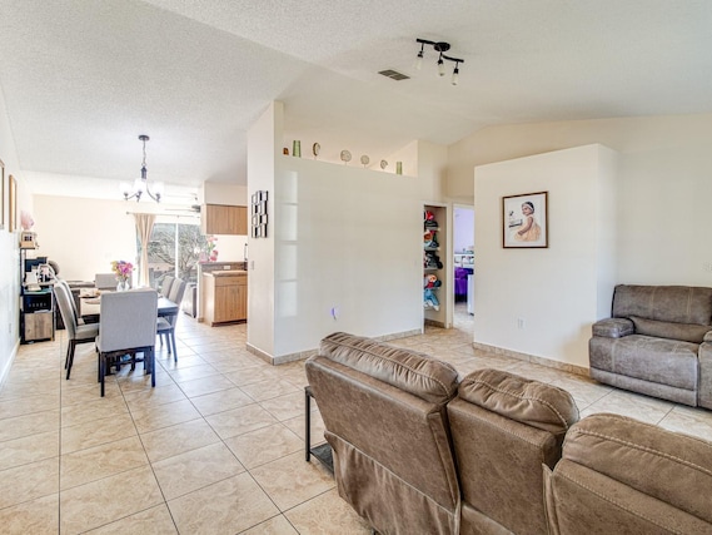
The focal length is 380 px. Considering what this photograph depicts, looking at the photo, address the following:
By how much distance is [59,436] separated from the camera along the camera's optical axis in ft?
8.67

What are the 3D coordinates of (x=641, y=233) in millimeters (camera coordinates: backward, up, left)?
(-4237, 375, -3156)

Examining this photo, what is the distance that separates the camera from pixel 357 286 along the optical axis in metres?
5.12

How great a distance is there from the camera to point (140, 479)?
85.5 inches

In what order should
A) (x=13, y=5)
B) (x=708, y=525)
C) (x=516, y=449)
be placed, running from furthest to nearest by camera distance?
(x=13, y=5) → (x=516, y=449) → (x=708, y=525)

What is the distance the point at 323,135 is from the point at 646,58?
11.7ft

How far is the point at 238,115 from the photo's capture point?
4.44m

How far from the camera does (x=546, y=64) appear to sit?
3.28 meters

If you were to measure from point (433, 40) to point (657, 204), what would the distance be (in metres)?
3.09

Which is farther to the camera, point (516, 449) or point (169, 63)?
point (169, 63)

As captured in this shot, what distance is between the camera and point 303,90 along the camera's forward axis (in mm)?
4112

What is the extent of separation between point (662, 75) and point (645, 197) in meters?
1.44

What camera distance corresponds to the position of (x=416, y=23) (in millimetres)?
2764

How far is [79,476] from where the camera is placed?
7.17 ft

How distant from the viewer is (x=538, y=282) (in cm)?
450

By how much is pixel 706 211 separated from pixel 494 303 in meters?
2.29

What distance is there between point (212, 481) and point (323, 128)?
14.0ft

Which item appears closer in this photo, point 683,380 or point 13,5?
point 13,5

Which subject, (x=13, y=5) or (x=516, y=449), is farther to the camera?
(x=13, y=5)

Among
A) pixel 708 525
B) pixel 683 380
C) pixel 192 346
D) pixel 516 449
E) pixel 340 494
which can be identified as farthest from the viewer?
pixel 192 346

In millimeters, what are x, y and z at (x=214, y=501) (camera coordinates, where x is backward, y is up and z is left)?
(-1997, -1241, 752)

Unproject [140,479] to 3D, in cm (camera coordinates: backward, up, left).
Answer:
(-217, -122, 125)

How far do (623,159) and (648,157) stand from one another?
226 millimetres
